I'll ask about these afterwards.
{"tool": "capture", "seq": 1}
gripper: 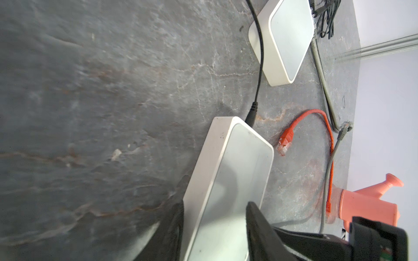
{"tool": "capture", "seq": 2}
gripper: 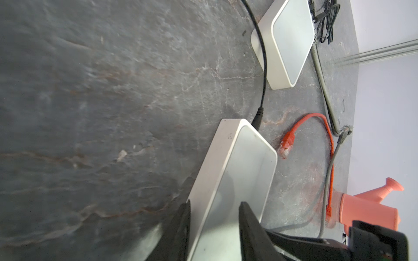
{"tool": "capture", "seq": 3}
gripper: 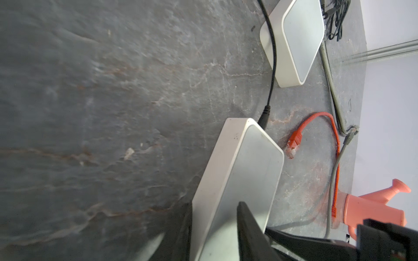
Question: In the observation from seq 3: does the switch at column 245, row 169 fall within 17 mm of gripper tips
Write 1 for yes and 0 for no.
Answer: 0

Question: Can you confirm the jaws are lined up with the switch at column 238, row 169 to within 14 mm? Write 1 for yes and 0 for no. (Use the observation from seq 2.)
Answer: 0

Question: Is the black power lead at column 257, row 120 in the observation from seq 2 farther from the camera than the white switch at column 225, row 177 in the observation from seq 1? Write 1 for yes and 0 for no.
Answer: 1

